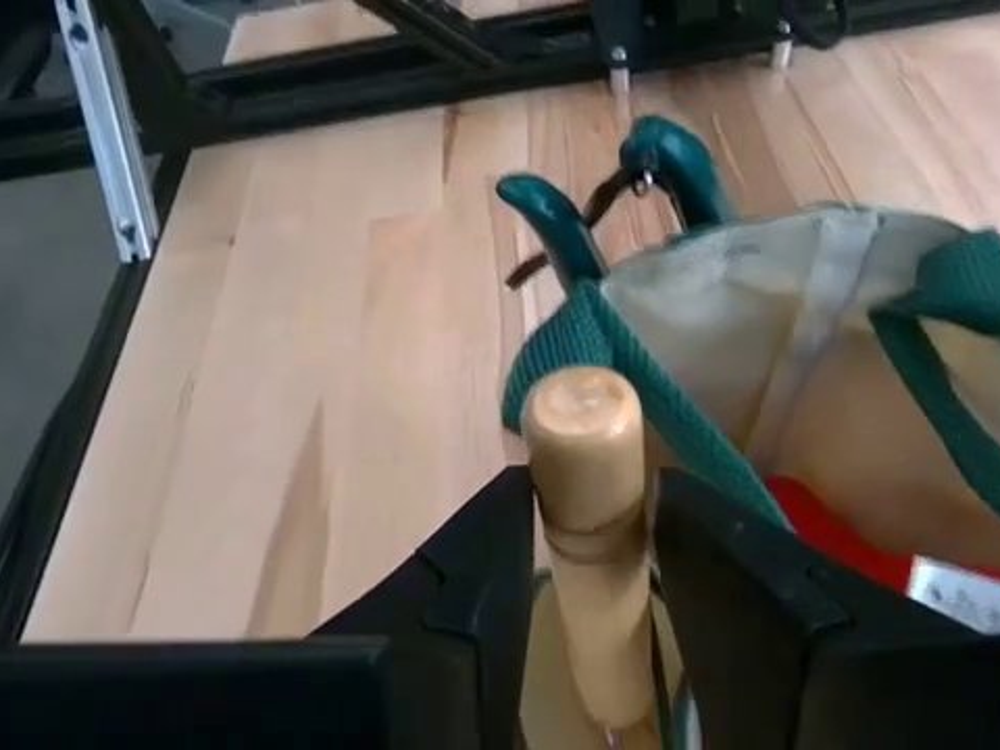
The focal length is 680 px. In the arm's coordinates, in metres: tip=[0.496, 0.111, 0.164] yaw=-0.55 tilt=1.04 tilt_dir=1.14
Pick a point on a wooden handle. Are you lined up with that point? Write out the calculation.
Wooden handle: at (580, 409)
Where the gripper would land if lowered straight down: (607, 491)
Gap right in the picture ≈ -0.001 m
Gap up in the picture ≈ 0.004 m
Picture right, in the arm's axes = (cos(yaw), sin(yaw)) = (cos(-0.55), sin(-0.55)) = (0.853, -0.523)
Picture up, in the arm's axes = (-sin(yaw), cos(yaw)) = (0.523, 0.853)
Move = gap right * picture right + gap up * picture up = -0.001 * (0.853, -0.523) + 0.004 * (0.523, 0.853) = (0.001, 0.004) m
New position = tip + move = (0.496, 0.111) + (0.001, 0.004) = (0.497, 0.115) m
Length of the move = sqrt(0.001^2 + 0.004^2) = 0.004 m
Lined up (within 0.02 m)? 0.004 < 0.02, so yes
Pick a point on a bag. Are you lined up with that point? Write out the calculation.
Bag: at (848, 353)
Where the gripper would land if lowered straight down: (607, 491)
Gap right in the picture ≈ 0.064 m
Gap up in the picture ≈ 0.068 m
Picture right, in the arm's axes = (cos(yaw), sin(yaw)) = (cos(-0.55), sin(-0.55)) = (0.853, -0.523)
Picture up, in the arm's axes = (-sin(yaw), cos(yaw)) = (0.523, 0.853)
Move = gap right * picture right + gap up * picture up = 0.064 * (0.853, -0.523) + 0.068 * (0.523, 0.853) = (0.090, 0.025) m
New position = tip + move = (0.496, 0.111) + (0.090, 0.025) = (0.586, 0.136) m
Length of the move = sqrt(0.090^2 + 0.025^2) = 0.093 m
Lined up (within 0.02 m)? 0.093 >= 0.02, so no
